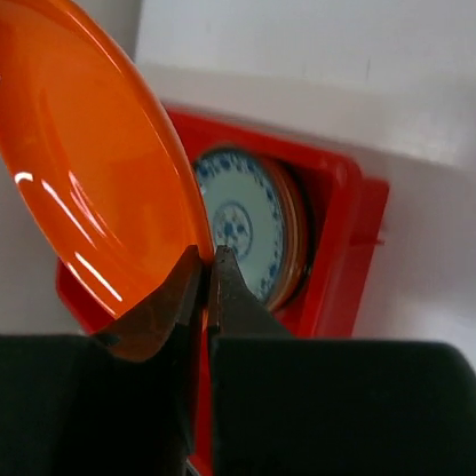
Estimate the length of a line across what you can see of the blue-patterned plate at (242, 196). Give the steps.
True span ≈ 12.9 cm
Opposite edges: (228, 148), (268, 301)
Apparent span = √((268 - 228)² + (301 - 148)²) = 158 px
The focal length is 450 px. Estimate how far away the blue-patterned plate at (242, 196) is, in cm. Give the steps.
Distance from the camera = focal length × true span / apparent span = 450 × 12.9 / 158 = 36.7 cm
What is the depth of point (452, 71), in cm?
29.2
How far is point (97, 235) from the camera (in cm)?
21.8
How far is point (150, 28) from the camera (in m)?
0.581
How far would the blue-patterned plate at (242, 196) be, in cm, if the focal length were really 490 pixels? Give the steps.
Distance from the camera = focal length × true span / apparent span = 490 × 12.9 / 158 = 40.0 cm
